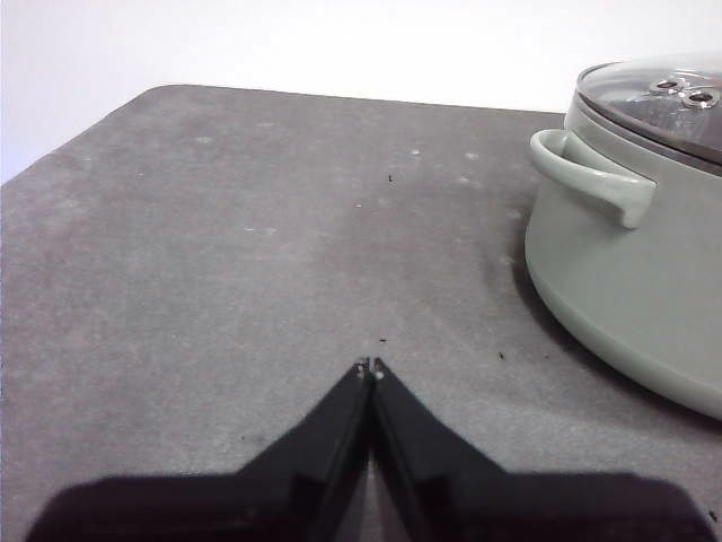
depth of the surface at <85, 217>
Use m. 0.42 metres
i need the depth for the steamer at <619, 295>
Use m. 0.26 metres
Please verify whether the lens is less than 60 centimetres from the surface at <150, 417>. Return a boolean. True
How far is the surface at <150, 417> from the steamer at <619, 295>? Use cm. 25 centimetres
